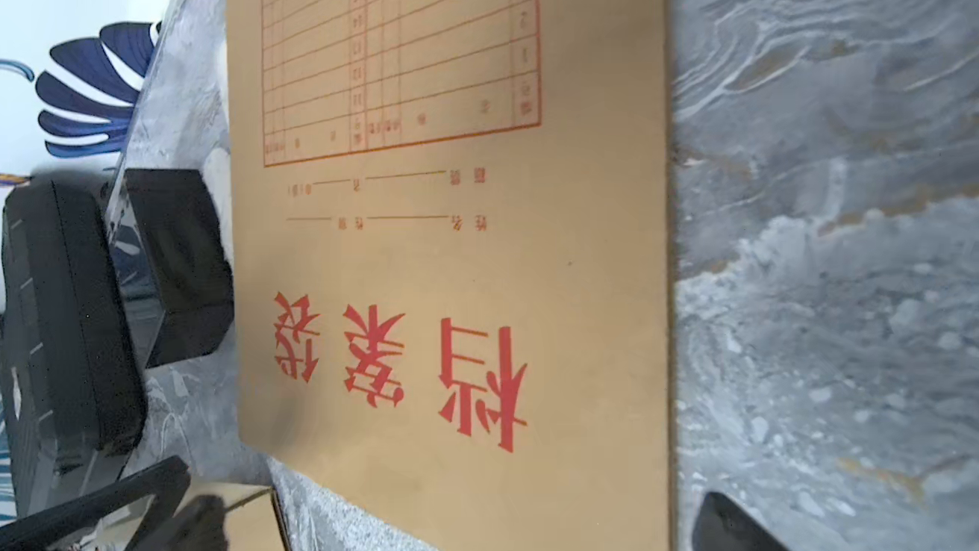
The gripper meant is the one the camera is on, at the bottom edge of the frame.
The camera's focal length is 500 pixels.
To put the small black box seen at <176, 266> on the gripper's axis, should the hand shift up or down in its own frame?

Down

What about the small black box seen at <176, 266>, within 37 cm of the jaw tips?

Yes

